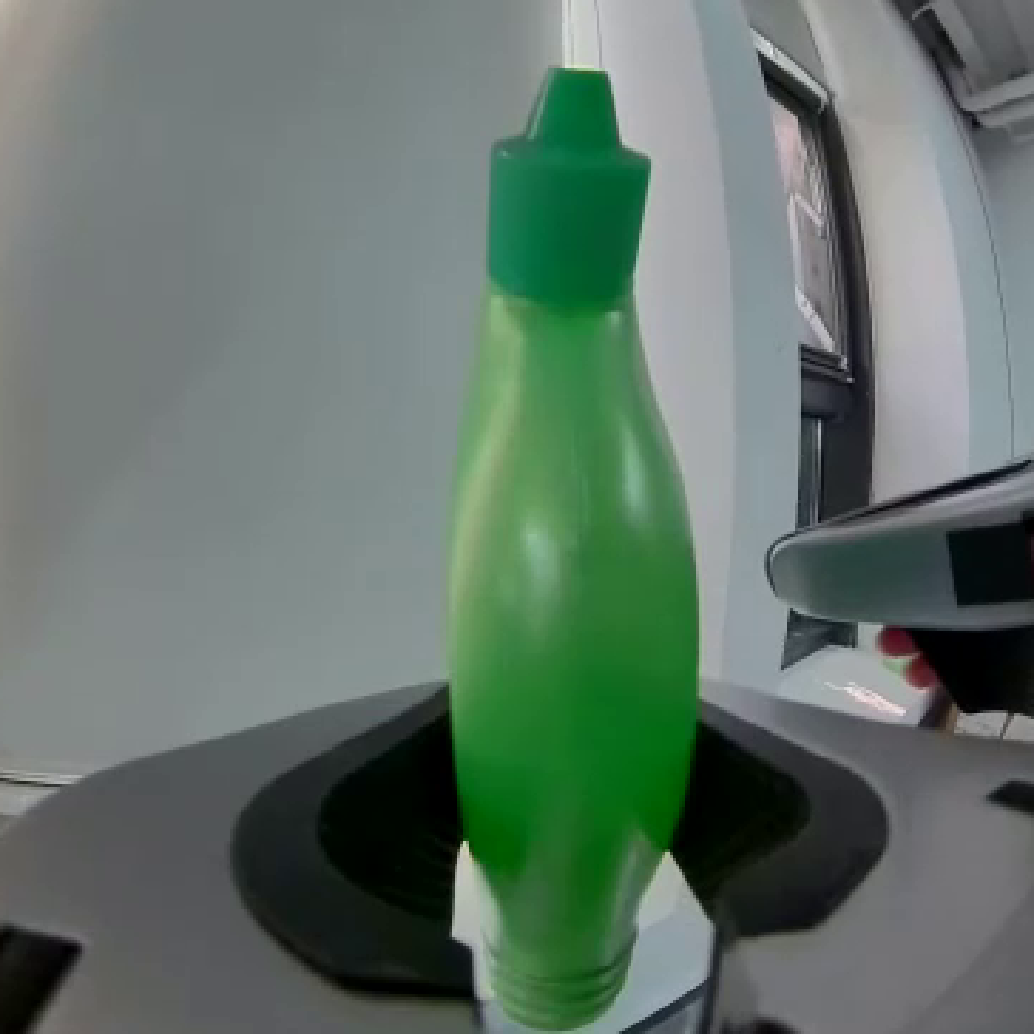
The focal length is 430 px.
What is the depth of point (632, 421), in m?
0.065
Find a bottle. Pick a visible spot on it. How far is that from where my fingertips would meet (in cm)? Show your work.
Where the fingertips would meet: pixel (580, 664), depth ≈ 11.0 cm
Bottle: pixel (569, 575), depth ≈ 6.0 cm
Forward = object depth − fingertip depth = 6.0 − 11.0 = -5.0 cm
Right of the fingertips ≈ -0.5 cm
Down from the fingertips ≈ -3.8 cm
Straight-line distance = √(forward² + right² + down²) = √((-5.0)² + (-0.5)² + (-3.8)²) = 6.3 cm
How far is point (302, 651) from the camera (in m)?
0.319
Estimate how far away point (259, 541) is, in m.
0.307
